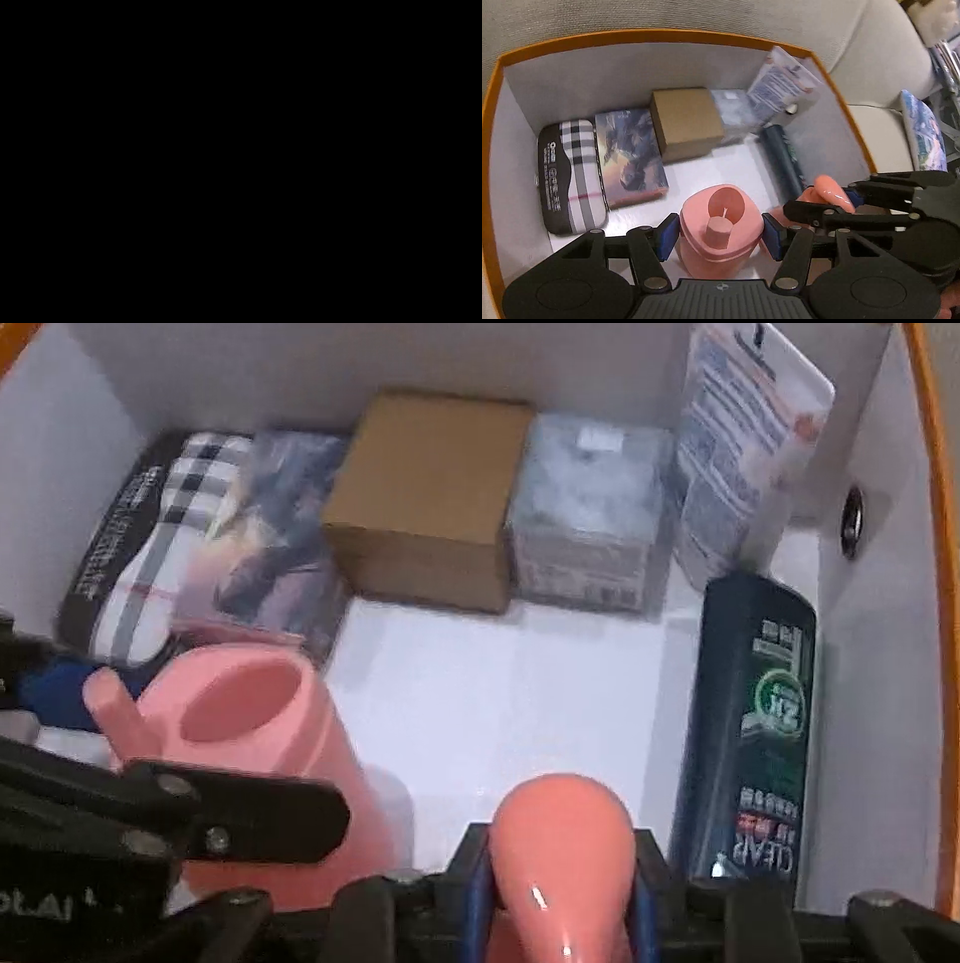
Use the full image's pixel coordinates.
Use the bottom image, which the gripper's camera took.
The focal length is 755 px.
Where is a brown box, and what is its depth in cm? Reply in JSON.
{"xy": [435, 514], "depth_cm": 23.2}
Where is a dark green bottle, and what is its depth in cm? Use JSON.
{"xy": [757, 735], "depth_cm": 21.5}
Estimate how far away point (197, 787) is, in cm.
11.7
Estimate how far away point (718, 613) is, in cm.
23.4
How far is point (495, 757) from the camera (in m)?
0.249
